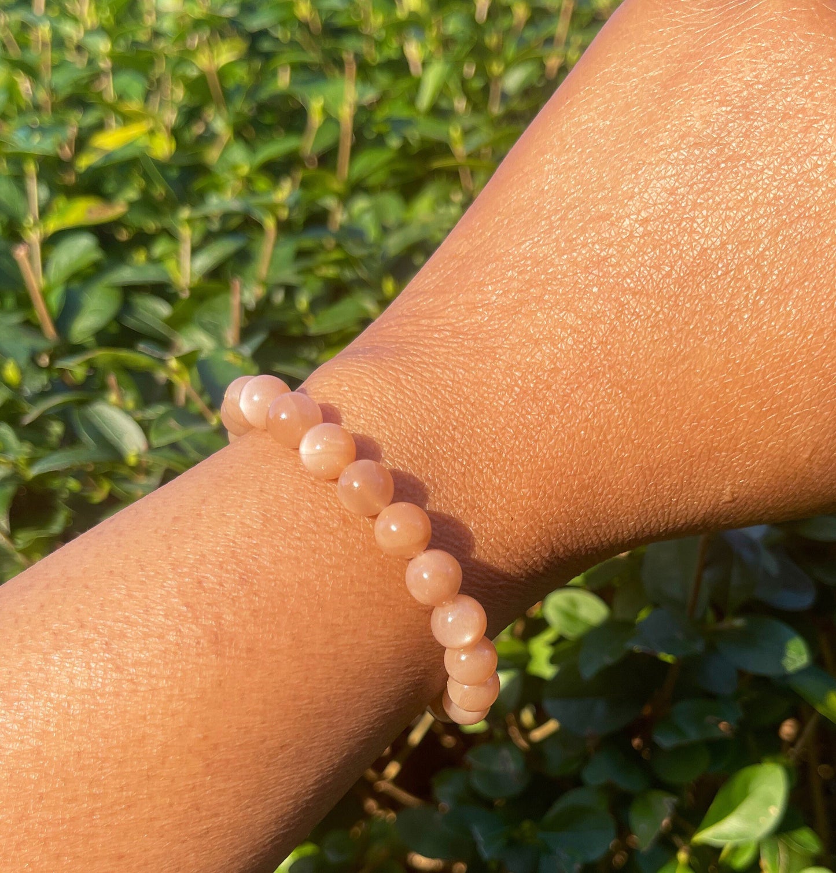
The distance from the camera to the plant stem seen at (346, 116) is 0.314 m.
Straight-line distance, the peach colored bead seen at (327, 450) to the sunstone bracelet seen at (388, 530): 0.015 m.
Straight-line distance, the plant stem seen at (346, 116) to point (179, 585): 0.170 m.
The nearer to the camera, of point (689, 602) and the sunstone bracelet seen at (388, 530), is the sunstone bracelet seen at (388, 530).
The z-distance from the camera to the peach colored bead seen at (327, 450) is 0.185 m.
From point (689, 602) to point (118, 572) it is 0.121 m.
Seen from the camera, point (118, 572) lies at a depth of 0.179 m.
